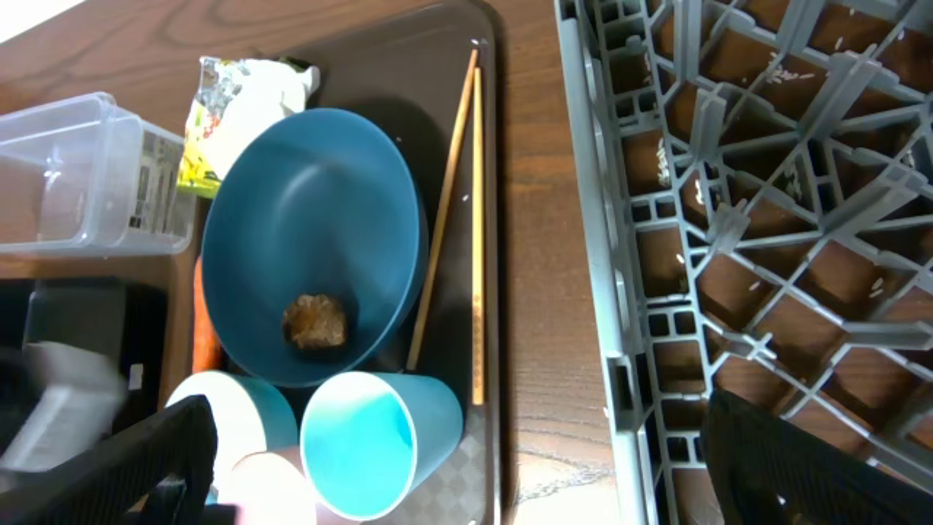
From the tips of the fingers, how far is it to the carrot at pixel [206, 358]?
About 38.4 cm.
What is the separation between the fingertips and the cup at pixel [384, 417]?
About 24.1 cm.
